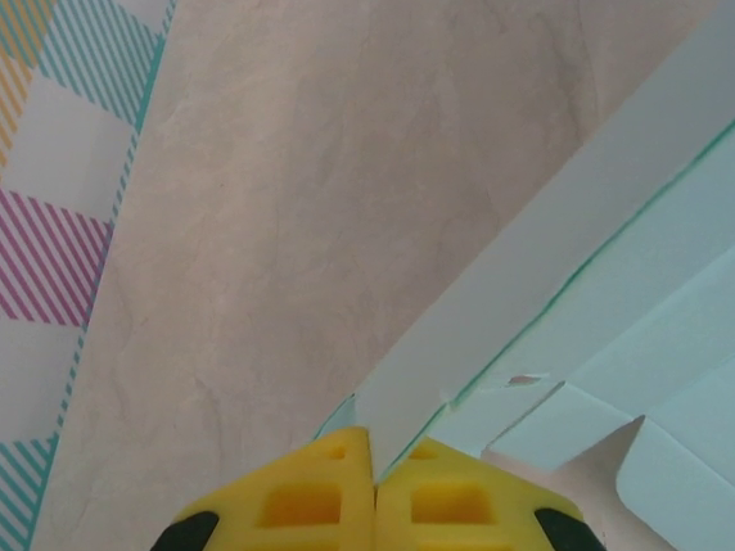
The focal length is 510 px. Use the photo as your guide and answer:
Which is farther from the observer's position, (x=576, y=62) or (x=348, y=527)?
(x=576, y=62)

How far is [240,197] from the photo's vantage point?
35.8 centimetres

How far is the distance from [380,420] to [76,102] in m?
0.407

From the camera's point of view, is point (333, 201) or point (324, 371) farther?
point (333, 201)

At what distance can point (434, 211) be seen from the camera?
0.298 m

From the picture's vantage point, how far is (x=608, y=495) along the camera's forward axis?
0.236m

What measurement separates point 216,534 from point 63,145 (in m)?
0.403

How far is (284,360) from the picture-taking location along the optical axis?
0.317m

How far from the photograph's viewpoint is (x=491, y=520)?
64mm

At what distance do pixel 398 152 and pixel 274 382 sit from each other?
6.45 inches

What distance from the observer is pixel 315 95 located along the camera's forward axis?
1.150ft

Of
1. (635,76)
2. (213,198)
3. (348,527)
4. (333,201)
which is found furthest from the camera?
(213,198)

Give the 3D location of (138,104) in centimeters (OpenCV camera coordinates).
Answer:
(-19.8, -14.7, 43.1)

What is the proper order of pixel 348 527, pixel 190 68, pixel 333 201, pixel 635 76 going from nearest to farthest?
pixel 348 527
pixel 635 76
pixel 333 201
pixel 190 68

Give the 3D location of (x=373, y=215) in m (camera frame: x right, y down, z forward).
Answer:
(0.004, -0.038, 0.314)

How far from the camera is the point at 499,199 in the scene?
0.933 ft

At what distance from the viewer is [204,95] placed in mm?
393

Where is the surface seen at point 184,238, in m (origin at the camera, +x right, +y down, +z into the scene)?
(-0.135, -0.027, 0.371)

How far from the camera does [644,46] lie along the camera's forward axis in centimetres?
26.9

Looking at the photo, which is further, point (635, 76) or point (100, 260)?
point (100, 260)

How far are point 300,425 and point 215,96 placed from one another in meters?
0.256

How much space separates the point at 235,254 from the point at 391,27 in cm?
18.8

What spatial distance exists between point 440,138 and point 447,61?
53 mm
